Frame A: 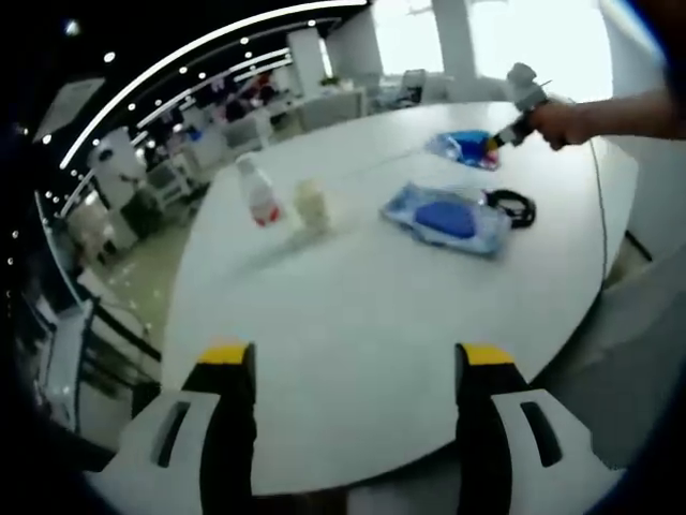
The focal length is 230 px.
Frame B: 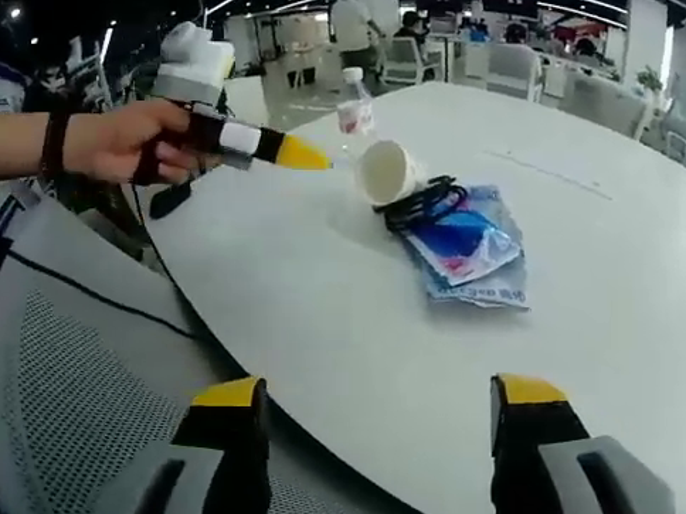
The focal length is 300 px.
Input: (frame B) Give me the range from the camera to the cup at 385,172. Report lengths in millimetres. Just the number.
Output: 333
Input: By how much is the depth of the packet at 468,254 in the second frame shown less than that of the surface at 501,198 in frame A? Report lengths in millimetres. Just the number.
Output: 77
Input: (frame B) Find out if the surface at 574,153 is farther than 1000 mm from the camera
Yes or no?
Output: no
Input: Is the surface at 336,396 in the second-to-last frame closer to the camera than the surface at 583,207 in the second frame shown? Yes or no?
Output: yes
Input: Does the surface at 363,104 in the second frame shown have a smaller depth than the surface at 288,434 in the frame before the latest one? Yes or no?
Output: no
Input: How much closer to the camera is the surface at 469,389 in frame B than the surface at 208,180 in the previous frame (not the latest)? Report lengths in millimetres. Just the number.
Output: 2613
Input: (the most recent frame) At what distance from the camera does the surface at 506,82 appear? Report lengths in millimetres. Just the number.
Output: 1930
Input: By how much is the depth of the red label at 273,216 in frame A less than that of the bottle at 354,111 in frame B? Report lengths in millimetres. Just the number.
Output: 124
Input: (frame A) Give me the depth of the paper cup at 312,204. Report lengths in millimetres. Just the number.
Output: 354
